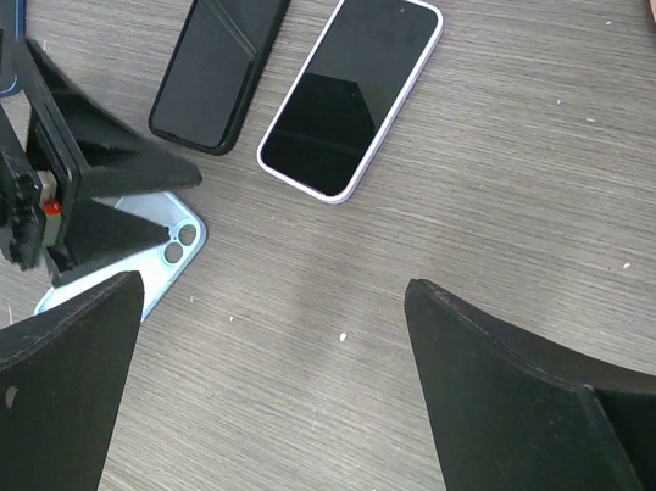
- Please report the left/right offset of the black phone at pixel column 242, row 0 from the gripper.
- 0.027 meters left
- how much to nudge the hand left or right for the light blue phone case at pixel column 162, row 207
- 0.088 meters left
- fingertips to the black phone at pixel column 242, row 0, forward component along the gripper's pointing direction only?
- 0.288 meters
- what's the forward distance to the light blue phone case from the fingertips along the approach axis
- 0.169 meters
